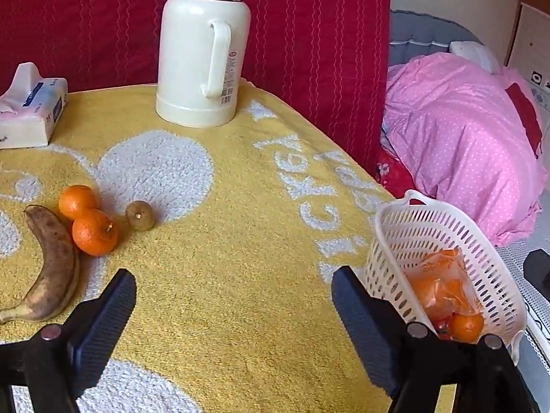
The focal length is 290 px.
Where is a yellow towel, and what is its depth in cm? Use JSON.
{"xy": [235, 384], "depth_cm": 16.8}
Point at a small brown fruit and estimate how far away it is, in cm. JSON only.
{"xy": [140, 214], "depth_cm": 24.6}
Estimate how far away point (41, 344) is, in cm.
6.2
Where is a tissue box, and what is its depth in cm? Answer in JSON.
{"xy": [25, 117], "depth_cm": 29.2}
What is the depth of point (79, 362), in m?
0.062
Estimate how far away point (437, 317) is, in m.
0.183
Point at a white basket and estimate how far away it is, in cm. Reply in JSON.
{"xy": [409, 231], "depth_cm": 24.9}
